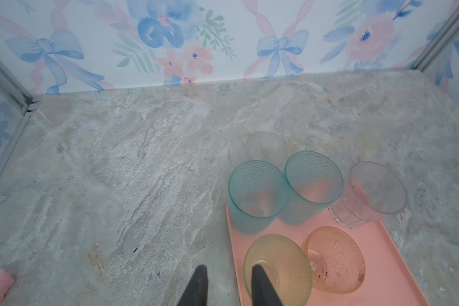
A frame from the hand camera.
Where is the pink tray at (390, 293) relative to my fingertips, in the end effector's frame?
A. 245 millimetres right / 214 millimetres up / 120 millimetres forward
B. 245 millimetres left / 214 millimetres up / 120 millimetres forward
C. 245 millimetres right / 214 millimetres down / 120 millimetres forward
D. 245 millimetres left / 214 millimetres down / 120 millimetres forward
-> C. 245 millimetres right / 214 millimetres down / 120 millimetres forward
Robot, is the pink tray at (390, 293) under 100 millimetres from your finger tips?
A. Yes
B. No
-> B. No
